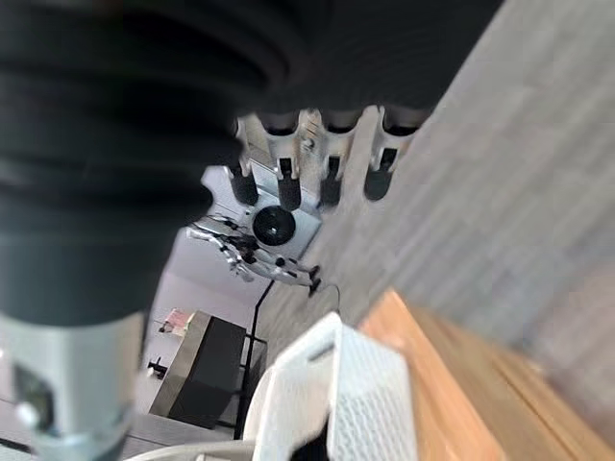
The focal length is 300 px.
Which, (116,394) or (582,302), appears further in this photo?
(582,302)

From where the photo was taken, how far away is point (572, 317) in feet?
2.252

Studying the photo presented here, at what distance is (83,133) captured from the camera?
4.9 centimetres

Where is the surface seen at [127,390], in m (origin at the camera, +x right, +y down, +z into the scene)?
(-0.040, 0.035, 0.074)

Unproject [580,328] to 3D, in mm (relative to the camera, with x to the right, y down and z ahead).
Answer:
(632, 183, 663)

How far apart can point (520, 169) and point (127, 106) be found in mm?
1215

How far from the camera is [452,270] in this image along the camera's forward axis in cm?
107.8

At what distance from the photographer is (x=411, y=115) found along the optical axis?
0.099 m

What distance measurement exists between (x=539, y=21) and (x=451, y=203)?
2.511ft

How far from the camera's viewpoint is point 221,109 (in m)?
0.060

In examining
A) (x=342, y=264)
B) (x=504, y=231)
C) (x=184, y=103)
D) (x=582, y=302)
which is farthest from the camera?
(x=342, y=264)

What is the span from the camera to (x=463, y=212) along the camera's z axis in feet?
3.746

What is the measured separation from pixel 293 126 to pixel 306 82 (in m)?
0.061

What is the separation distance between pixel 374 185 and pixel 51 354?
0.494ft

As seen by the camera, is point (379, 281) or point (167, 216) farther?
point (379, 281)

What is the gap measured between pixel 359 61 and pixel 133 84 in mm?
49

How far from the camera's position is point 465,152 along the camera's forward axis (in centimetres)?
128.3

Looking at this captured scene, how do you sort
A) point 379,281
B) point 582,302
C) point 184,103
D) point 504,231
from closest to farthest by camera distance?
point 184,103
point 582,302
point 504,231
point 379,281

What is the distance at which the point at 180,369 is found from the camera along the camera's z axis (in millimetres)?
2233

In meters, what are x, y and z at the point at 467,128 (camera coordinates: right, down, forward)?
(0.767, -0.514, 1.338)

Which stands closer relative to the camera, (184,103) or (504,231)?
(184,103)

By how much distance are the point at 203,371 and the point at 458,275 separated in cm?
200.3

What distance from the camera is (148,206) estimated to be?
0.058 metres
